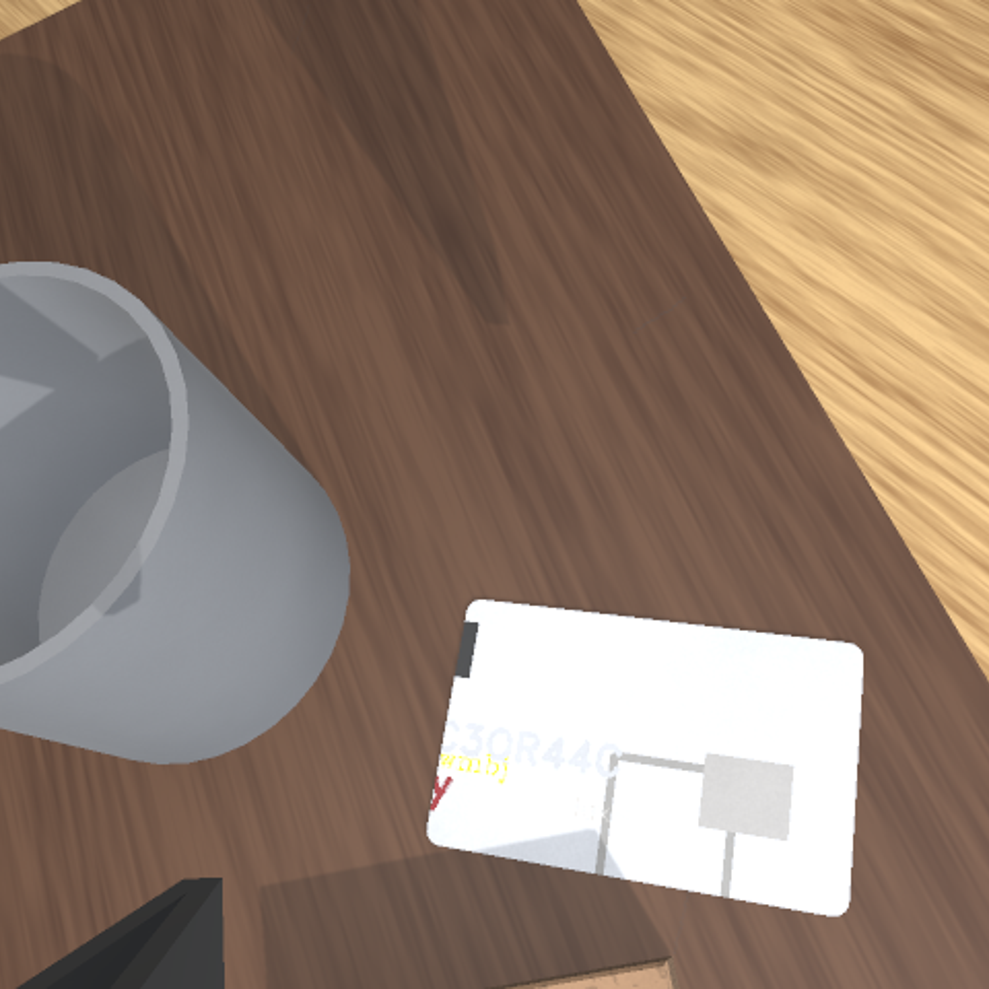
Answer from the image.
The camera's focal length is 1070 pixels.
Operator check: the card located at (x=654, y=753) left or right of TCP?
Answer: right
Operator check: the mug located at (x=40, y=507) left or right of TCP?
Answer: left
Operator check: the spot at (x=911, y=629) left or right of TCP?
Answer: right
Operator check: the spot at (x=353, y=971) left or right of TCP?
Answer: left
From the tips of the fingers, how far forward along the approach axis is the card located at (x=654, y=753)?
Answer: about 10.9 cm
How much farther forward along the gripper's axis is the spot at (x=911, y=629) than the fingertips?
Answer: about 11.0 cm
